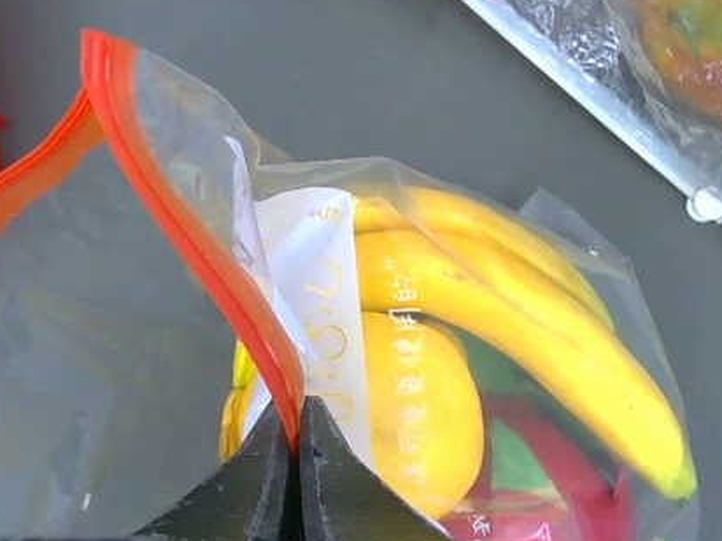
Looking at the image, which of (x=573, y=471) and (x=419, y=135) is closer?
(x=573, y=471)

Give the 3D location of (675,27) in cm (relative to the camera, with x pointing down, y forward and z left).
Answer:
(-8.9, 26.5, -11.5)

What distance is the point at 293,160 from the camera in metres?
0.341

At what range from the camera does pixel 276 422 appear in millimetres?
130

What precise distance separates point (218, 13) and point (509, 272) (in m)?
0.228

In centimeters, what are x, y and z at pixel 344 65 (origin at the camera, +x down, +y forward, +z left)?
(-10.3, 35.4, 0.9)

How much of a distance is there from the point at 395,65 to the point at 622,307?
0.161 meters

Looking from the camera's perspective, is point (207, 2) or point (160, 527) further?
point (207, 2)

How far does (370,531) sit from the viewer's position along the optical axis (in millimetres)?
83

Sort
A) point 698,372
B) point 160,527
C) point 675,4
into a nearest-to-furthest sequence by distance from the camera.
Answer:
point 160,527 < point 675,4 < point 698,372

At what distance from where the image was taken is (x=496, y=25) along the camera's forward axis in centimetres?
33.9

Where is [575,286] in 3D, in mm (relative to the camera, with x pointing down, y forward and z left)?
(6, 240, -73)

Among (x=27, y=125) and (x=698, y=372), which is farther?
(x=27, y=125)

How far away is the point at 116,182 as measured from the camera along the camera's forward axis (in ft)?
1.105

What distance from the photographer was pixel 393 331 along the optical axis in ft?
0.643

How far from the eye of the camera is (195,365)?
318 mm

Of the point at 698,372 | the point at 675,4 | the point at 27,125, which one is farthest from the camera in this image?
the point at 27,125

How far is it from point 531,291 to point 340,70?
18.4 cm

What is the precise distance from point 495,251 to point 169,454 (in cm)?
18.3

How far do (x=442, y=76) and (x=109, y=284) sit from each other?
19.4cm

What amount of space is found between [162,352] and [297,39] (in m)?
0.172

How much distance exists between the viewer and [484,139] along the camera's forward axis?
345 mm

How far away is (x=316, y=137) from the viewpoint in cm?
34.5
